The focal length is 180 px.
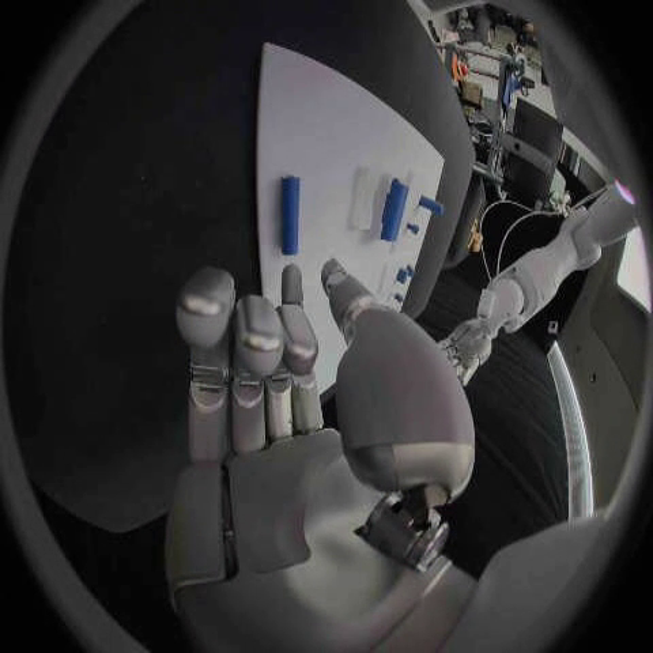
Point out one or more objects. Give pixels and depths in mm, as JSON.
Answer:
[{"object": "bar", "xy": [290, 212], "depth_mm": 125}, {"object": "cylinder", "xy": [395, 207], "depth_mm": 185}]

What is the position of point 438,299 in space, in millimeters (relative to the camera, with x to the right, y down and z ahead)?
(1251, -216, 1697)

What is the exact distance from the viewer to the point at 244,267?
140 millimetres

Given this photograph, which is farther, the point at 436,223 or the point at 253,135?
the point at 436,223

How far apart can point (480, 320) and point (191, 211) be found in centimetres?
54.1

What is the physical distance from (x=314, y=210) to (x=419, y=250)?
0.318m

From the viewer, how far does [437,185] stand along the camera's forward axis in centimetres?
28.7

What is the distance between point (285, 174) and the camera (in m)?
0.120

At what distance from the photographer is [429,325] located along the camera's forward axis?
1.377 metres

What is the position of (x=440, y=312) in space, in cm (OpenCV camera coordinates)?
(115.8, -10.2, 155.3)

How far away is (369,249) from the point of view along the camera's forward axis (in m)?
0.233

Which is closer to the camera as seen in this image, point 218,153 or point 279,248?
point 218,153

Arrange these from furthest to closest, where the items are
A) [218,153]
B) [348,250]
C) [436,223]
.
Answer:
[436,223] → [348,250] → [218,153]

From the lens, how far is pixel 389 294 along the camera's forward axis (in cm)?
35.4

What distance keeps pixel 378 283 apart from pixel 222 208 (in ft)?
0.833

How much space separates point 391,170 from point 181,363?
0.930 feet

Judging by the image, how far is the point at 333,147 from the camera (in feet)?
0.429

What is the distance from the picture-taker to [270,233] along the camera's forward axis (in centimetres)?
13.6
